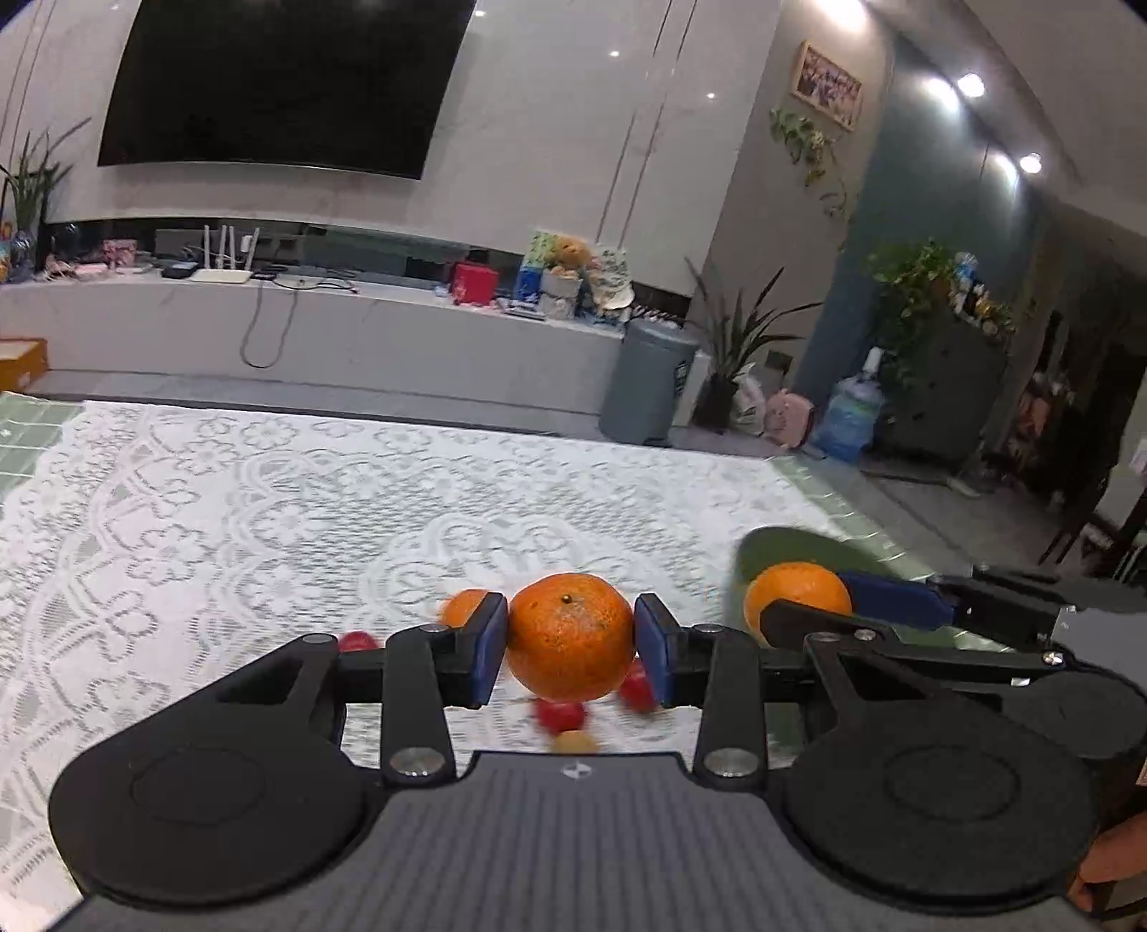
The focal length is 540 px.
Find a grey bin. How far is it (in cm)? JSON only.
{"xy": [654, 357], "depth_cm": 170.8}
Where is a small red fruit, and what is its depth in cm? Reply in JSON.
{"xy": [356, 635], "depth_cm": 26.8}
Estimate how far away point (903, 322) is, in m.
2.381
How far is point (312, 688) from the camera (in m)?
0.074
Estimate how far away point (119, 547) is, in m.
0.274
